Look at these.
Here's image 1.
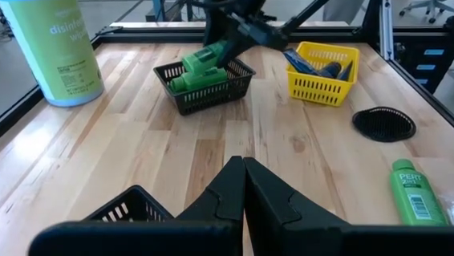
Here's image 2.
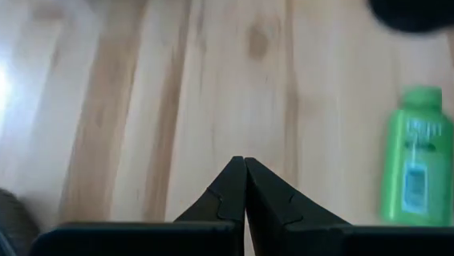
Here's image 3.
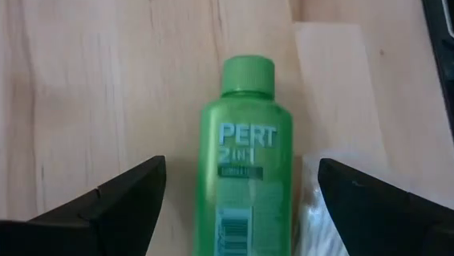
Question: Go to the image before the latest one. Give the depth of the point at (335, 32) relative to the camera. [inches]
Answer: 9.1

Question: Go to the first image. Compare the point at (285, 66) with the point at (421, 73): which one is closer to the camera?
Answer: point at (285, 66)

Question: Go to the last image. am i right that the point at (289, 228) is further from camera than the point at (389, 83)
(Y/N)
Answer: N

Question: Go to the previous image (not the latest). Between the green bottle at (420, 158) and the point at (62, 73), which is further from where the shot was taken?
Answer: point at (62, 73)

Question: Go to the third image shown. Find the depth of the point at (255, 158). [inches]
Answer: 3.7

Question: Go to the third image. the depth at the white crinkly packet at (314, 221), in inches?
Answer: 4.3

